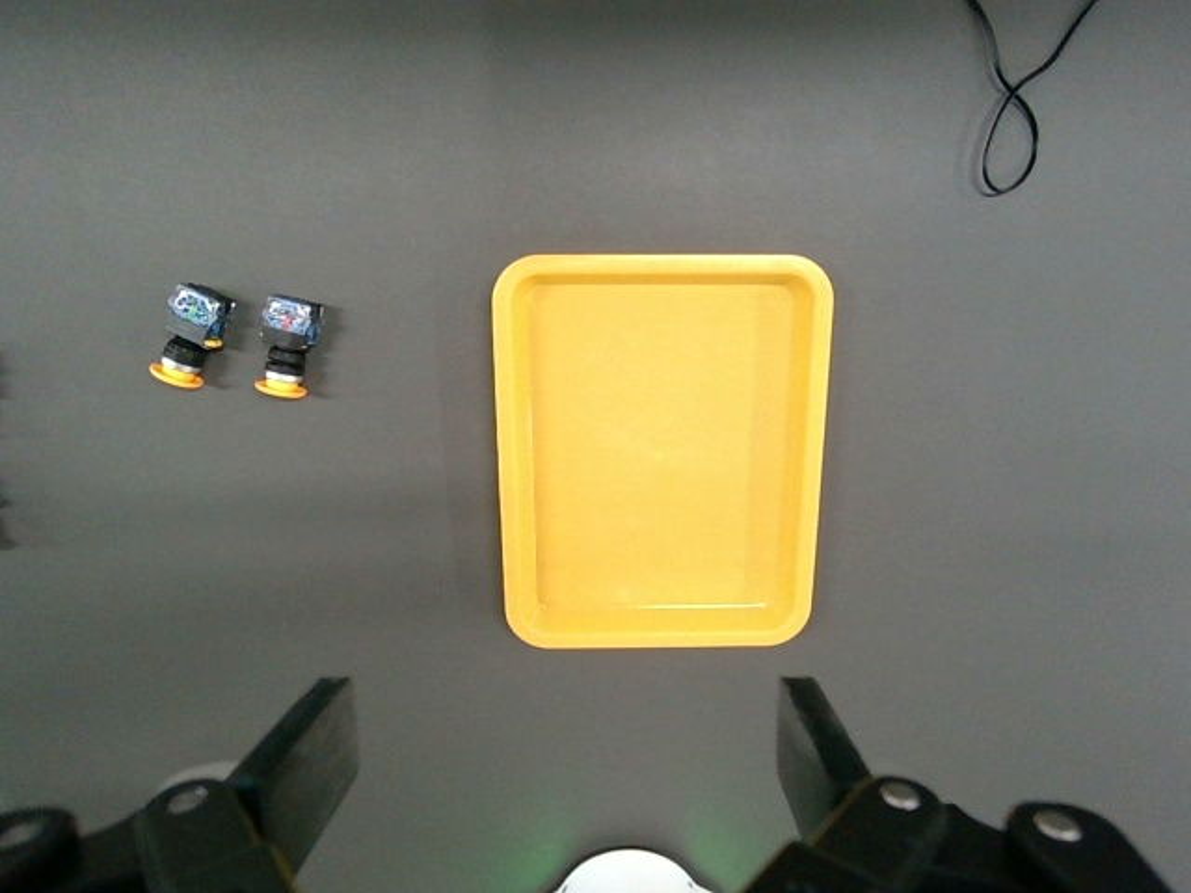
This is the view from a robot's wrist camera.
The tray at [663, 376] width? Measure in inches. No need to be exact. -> Probably around 10 in.
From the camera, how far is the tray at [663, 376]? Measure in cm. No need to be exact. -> Around 60 cm.
